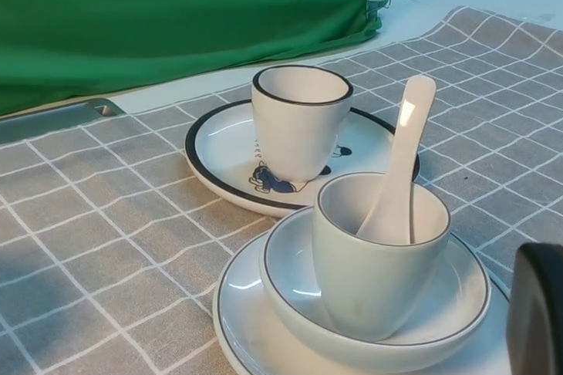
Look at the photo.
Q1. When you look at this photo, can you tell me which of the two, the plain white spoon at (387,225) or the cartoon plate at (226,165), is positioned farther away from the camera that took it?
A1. the cartoon plate

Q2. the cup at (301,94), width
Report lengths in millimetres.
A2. 64 millimetres

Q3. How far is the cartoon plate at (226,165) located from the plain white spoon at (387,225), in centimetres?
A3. 20 centimetres

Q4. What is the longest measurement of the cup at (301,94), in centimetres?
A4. 9 centimetres

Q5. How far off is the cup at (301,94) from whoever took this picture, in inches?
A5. 21 inches

